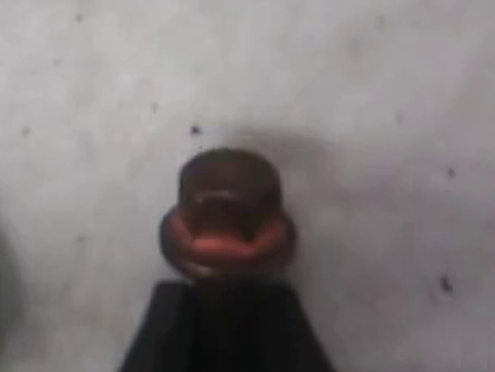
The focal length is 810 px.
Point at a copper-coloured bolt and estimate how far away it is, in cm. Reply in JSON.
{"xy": [230, 225], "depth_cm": 10.1}
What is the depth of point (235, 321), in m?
0.105
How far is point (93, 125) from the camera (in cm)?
12.2
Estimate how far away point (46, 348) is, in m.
0.135
